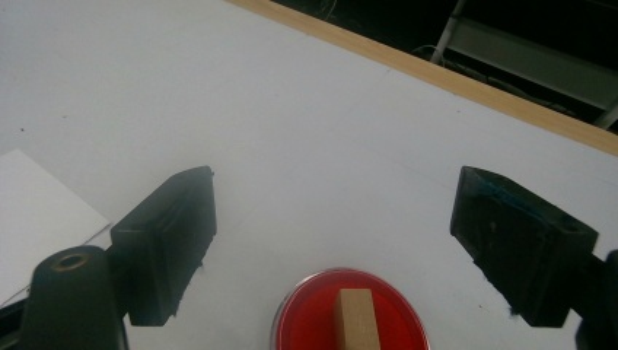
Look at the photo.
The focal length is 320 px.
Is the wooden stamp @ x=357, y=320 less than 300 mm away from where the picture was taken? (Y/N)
Y

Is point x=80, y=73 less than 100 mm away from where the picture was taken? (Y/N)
N

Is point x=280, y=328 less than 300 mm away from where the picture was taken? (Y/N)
Y

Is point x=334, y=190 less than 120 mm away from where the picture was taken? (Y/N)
N

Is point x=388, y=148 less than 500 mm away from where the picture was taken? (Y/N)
Y

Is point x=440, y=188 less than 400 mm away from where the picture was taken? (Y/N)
Y

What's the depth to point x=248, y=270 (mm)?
189

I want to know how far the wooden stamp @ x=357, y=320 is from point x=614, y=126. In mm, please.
1846

